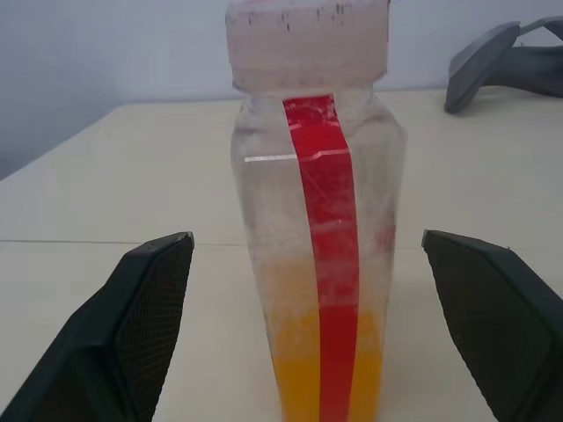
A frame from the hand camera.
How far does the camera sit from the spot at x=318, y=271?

Around 91 millimetres.

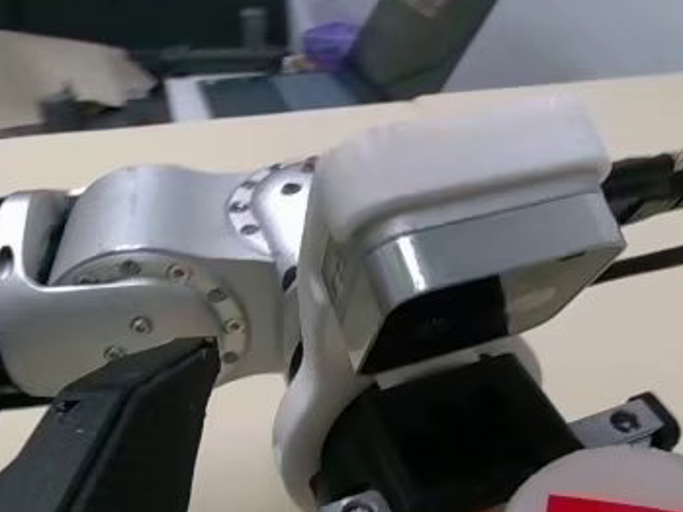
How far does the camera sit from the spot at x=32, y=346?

Around 191 millimetres.

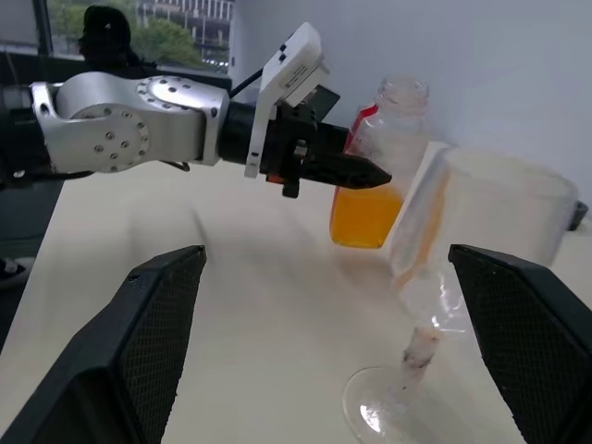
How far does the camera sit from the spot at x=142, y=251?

Around 332 millimetres.

